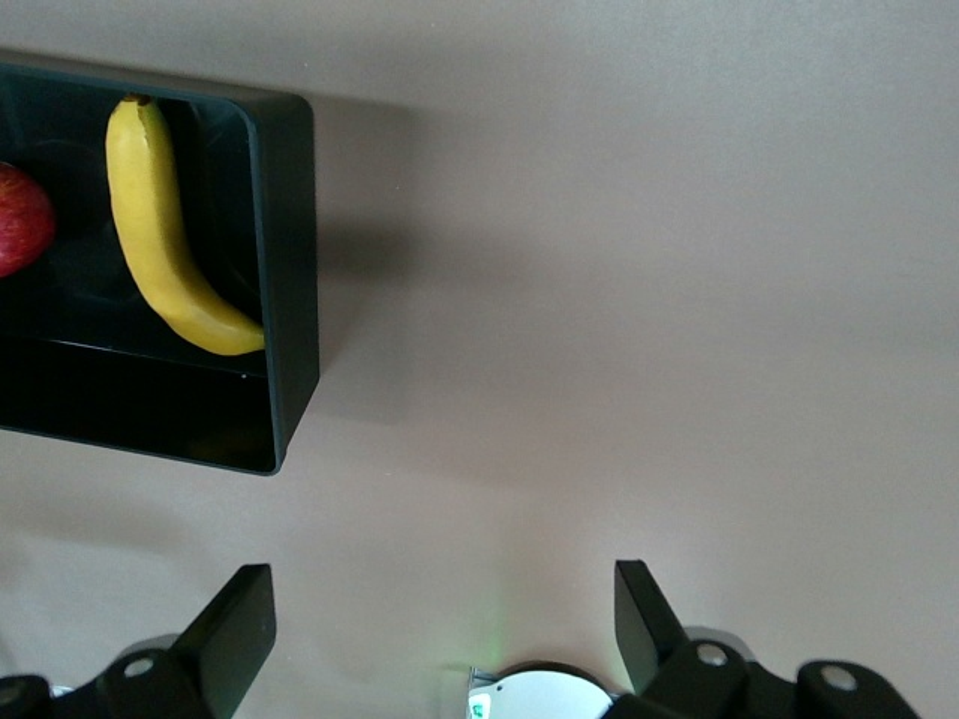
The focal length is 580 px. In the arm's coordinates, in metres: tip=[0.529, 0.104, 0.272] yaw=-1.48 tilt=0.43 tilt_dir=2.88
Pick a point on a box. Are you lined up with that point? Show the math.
Box: pixel (292, 270)
Spot straight below the gripper: (522, 254)
Gap right in the picture ≈ -0.142 m
Gap up in the picture ≈ 0.003 m
Picture right, in the arm's axes = (cos(yaw), sin(yaw)) = (cos(-1.48), sin(-1.48)) = (0.091, -0.996)
Picture up, in the arm's axes = (-sin(yaw), cos(yaw)) = (0.996, 0.091)
Move = gap right × picture right + gap up × picture up = -0.142 × (0.091, -0.996) + 0.003 × (0.996, 0.091) = (-0.010, 0.142) m
Goal = tip + move = (0.529, 0.104) + (-0.010, 0.142) = (0.519, 0.246) m
Length of the move = √((-0.010)² + 0.142²) = 0.142 m
Lined up (within 0.02 m)? 0.142 ≥ 0.02, so no
